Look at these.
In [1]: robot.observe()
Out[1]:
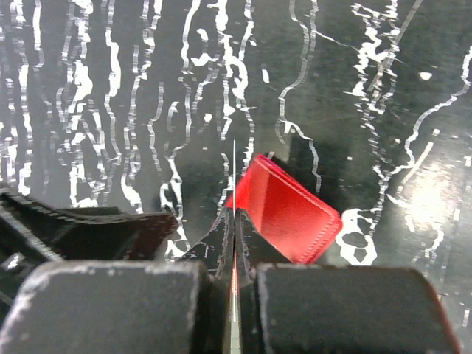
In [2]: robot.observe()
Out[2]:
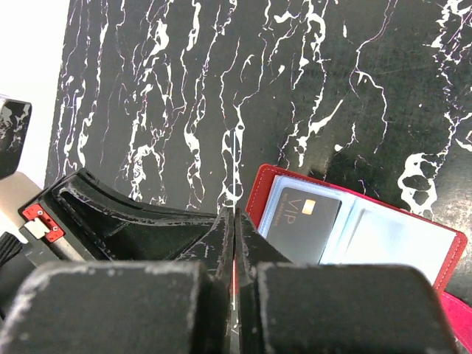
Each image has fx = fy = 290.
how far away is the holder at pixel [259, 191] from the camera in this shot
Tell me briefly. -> It's about 8.1in away.
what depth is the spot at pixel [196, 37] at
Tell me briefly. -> About 12.6in from the camera.
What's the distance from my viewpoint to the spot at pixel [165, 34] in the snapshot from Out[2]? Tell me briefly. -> Maybe 13.6in.
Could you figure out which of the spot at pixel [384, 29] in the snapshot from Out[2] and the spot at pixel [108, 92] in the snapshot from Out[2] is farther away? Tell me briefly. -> The spot at pixel [108, 92] in the snapshot from Out[2] is further.
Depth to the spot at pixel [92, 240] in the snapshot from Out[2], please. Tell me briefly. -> The depth is 6.2in.
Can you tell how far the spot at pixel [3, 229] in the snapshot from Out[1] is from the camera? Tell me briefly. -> Looks like 5.3in.
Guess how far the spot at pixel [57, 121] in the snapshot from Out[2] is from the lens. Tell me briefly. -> Somewhere near 18.8in.
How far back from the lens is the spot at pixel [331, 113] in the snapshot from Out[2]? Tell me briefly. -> Somewhere near 9.4in.
